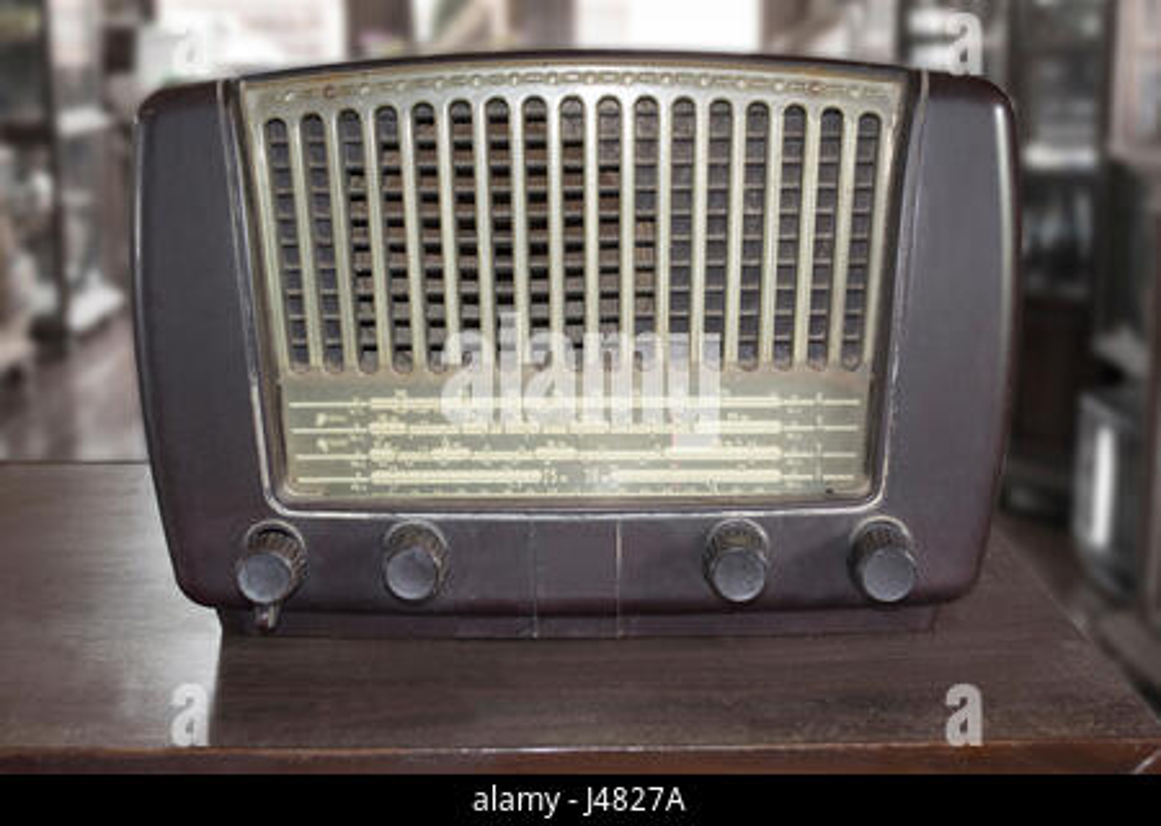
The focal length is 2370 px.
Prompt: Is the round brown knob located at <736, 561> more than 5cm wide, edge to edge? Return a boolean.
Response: False

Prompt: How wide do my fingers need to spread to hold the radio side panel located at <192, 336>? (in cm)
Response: 4.5cm

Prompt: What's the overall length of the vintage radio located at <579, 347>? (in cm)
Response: 37.7cm

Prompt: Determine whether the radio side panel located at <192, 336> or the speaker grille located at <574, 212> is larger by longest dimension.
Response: The speaker grille

